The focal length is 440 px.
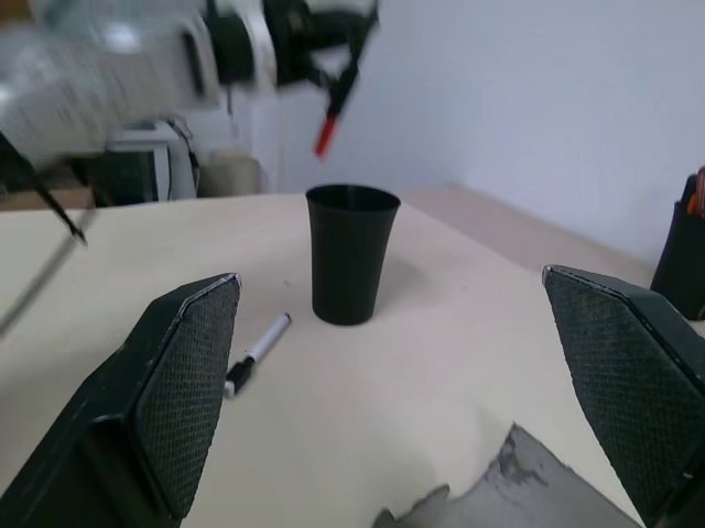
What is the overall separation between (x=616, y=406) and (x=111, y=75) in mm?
279

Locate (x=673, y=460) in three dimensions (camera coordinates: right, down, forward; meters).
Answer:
(0.046, 0.028, 0.061)

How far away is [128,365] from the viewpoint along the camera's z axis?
62 mm

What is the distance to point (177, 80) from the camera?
26.7 centimetres

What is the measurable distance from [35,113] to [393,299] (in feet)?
1.055

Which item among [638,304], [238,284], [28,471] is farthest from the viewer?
[238,284]

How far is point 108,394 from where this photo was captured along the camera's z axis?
2.29 inches

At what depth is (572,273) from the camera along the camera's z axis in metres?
0.090

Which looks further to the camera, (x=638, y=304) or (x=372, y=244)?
(x=372, y=244)

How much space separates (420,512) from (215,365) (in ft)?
0.629

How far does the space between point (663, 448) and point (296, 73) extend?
298mm

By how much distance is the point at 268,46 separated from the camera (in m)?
0.281

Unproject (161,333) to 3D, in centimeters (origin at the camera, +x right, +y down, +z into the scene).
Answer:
(-2.9, 1.1, 6.7)

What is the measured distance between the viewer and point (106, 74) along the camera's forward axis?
0.241 meters

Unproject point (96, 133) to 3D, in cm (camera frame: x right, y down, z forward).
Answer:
(-14.7, -7.6, 25.2)

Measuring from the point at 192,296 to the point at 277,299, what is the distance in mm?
350

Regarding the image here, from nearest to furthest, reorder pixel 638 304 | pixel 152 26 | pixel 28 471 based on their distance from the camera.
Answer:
pixel 28 471 → pixel 638 304 → pixel 152 26

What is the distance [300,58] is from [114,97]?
121mm

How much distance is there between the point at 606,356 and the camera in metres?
0.077

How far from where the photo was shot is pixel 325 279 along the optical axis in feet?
1.205

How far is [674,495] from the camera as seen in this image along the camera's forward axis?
62 mm

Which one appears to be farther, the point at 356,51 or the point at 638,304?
the point at 356,51

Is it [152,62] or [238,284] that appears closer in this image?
[238,284]
